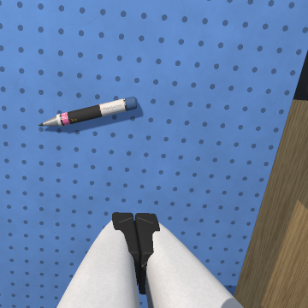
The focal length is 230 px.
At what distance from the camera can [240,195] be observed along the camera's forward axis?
1.222 feet

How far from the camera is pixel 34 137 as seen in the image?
11.36 inches

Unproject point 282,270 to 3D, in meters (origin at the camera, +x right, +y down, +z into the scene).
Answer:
(0.612, 0.573, 1.294)

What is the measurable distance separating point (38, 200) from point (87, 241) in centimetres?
10.0

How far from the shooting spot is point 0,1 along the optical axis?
238 millimetres

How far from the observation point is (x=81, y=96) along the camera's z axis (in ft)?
0.940

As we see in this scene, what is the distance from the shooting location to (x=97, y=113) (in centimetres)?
28.2

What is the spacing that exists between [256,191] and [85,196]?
24.9 centimetres

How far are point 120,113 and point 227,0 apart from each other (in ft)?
0.584

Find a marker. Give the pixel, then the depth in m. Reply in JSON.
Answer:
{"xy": [92, 112], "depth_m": 0.280}

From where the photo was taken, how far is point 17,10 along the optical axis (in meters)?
0.244

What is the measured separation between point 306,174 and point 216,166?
972 mm

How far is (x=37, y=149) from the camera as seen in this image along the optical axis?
294 mm

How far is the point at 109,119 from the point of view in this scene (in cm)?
30.2

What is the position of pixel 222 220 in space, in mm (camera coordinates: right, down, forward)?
(100, 101, 380)
